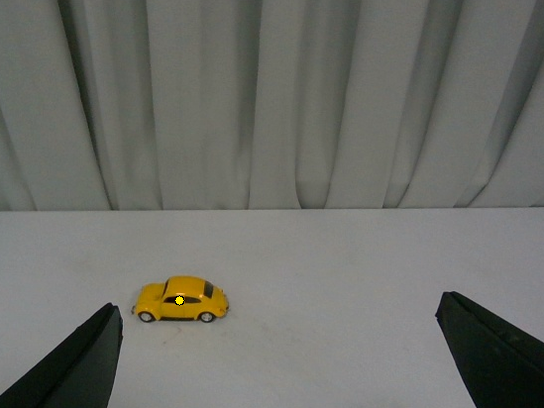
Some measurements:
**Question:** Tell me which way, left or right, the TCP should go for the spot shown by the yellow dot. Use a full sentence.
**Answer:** The lateral correction needed for the spot shown by the yellow dot is to the left.

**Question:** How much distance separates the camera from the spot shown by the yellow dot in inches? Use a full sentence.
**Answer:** The spot shown by the yellow dot is at a depth of 16.2 in.

